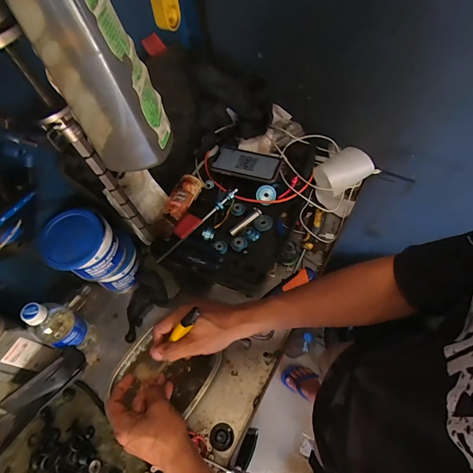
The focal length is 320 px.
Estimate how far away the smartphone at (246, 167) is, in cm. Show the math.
Edges: (212, 161), (278, 173)
True span across the line of sight ≈ 14.7 cm
Span in pixels = √((278 - 212)² + (173 - 161)²) = 67 px
Depth = focal length × true span / span in pixels = 320 × 14.7 / 67 = 70.2 cm
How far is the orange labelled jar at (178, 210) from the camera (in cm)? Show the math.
Edges: (196, 177), (156, 236)
True span across the line of sight ≈ 14.8 cm
Span in pixels = √((196 - 156)² + (236 - 177)²) = 71 px
Depth = focal length × true span / span in pixels = 320 × 14.8 / 71 = 66.7 cm
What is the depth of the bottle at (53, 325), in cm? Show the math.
Edges: (26, 304), (83, 347)
True span across the line of sight ≈ 12.5 cm
Span in pixels = √((83 - 26)² + (347 - 304)²) = 71 px
Depth = focal length × true span / span in pixels = 320 × 12.5 / 71 = 56.3 cm
